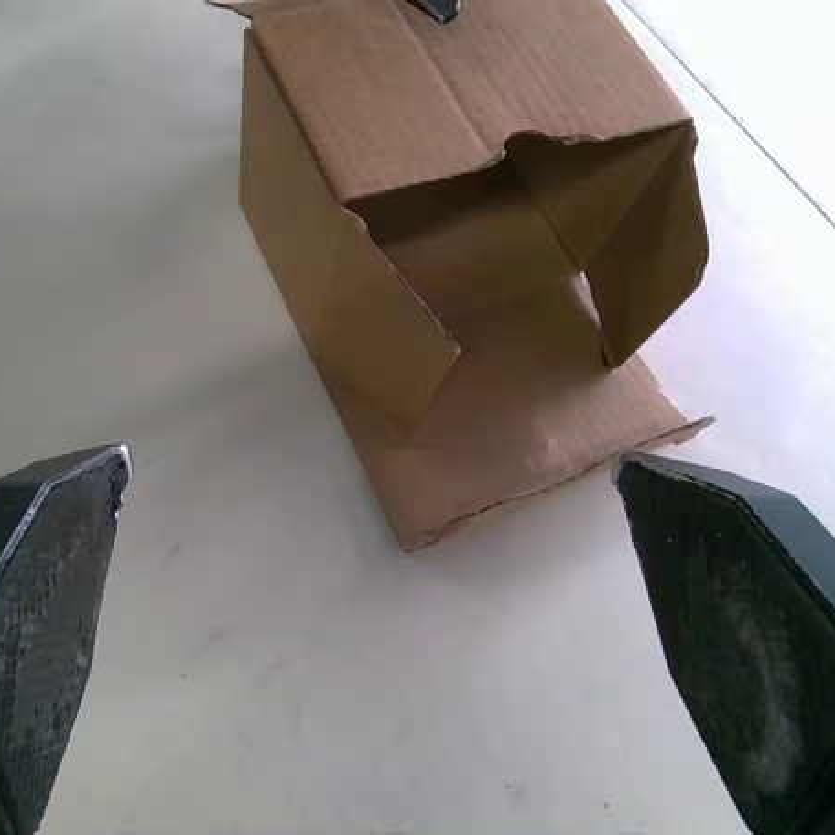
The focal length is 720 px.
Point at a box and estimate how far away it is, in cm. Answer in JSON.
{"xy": [482, 312], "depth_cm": 21.8}
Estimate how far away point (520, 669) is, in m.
0.169
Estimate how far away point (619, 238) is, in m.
0.205
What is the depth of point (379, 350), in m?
0.180
